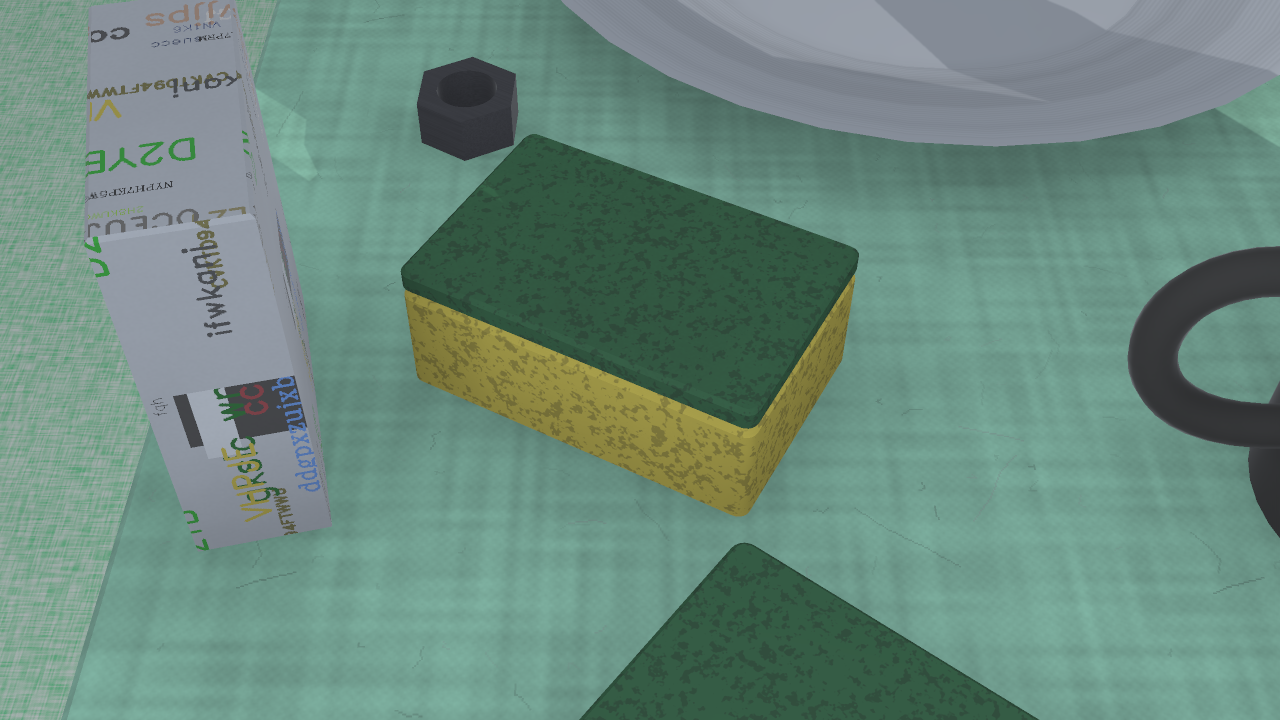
Q: Camera-to-nut @ <468, 123> range? Give it in cm.
A: 39.1 cm
Q: From where the camera sits, does pixel <409, 252> lie nearer than the sponge @ <632, 318>?
A: no
Q: How far is the box @ <201, 267> from me, looking through this camera? Give it in cm.
A: 25.4 cm
